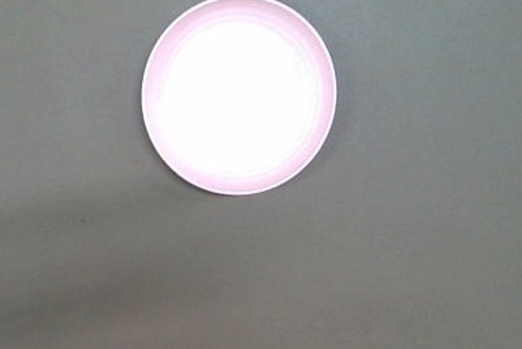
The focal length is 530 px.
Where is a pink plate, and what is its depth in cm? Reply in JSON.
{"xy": [241, 80], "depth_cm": 54.6}
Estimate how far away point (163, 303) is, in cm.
61.6
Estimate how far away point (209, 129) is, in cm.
55.9
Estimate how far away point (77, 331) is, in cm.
62.9
